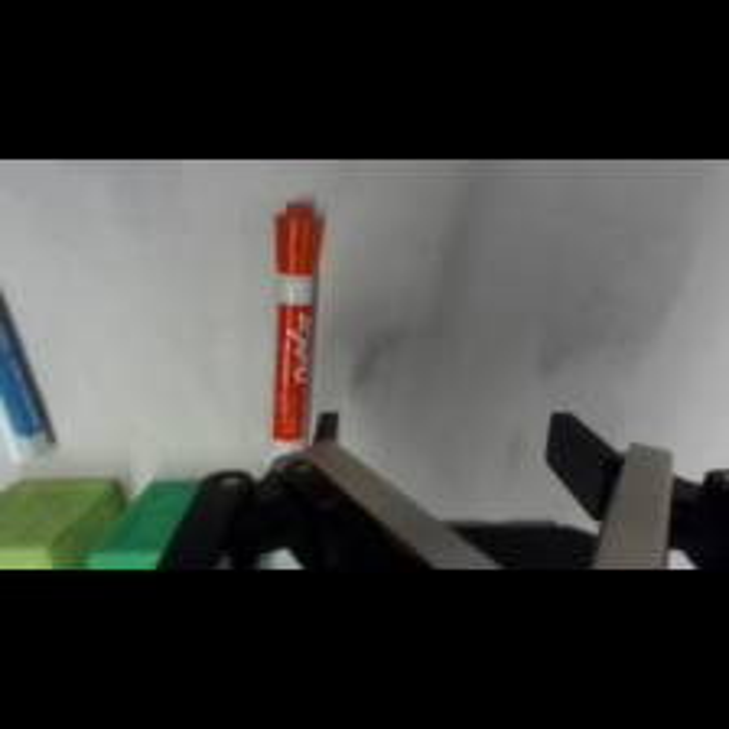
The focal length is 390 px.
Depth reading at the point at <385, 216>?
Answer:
17 centimetres
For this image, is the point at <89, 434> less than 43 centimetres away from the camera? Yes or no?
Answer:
yes
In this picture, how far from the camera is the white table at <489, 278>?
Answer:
18 centimetres
